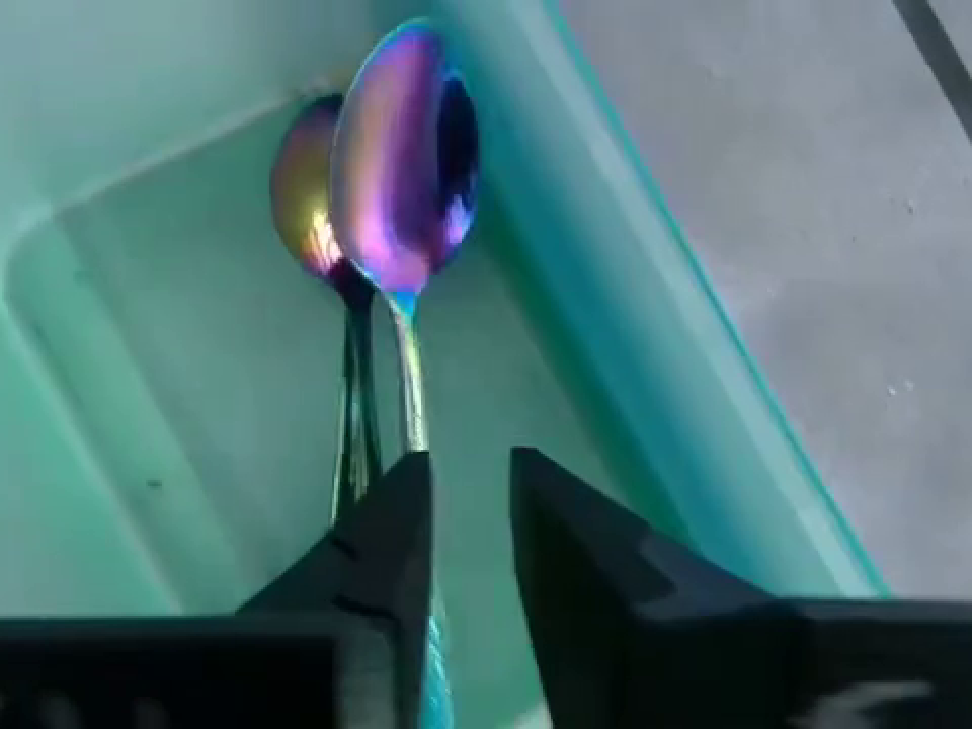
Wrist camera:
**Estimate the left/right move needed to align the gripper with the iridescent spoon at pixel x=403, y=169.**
1.2cm to the left.

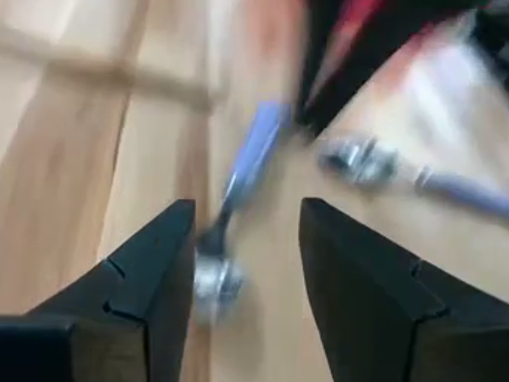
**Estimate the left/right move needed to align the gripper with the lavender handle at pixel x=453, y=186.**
13.9cm to the right.

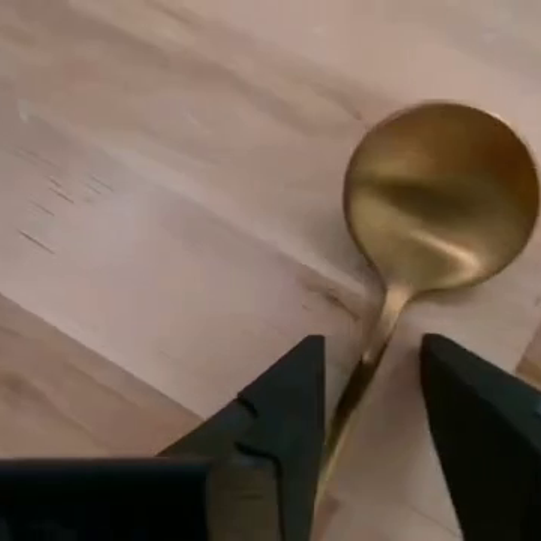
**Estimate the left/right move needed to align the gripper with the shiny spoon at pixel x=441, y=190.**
1.2cm to the right.

